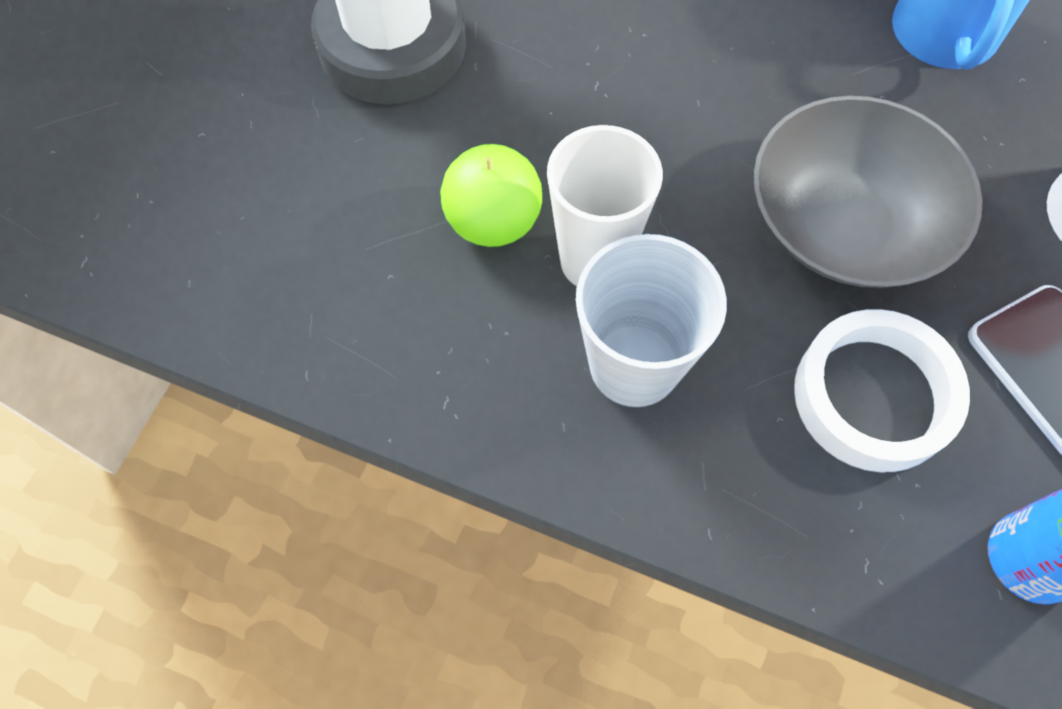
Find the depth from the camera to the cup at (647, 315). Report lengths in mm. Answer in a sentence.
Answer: The estimated depth of the cup at (647, 315) from the camera is 570 millimetres.
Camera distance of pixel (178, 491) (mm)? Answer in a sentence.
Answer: The depth at pixel (178, 491) is 1332 millimetres.
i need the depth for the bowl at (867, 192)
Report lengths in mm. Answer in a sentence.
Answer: Along the camera's viewing axis, the bowl at (867, 192) is 621 millimetres out.
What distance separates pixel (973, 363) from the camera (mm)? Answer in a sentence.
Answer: Pixel (973, 363) appears at a camera distance of 574 millimetres.
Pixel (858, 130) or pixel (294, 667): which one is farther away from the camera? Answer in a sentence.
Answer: Out of pixel (858, 130) and pixel (294, 667), the one further from the camera is pixel (294, 667).
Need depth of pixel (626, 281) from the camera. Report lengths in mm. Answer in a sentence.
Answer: In this image, the depth of pixel (626, 281) is roughly 538 millimetres.
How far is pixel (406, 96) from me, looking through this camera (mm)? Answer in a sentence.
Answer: The z-distance from the camera to pixel (406, 96) is 650 millimetres.
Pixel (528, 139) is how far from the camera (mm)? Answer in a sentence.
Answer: The camera is separated from pixel (528, 139) by 647 millimetres.
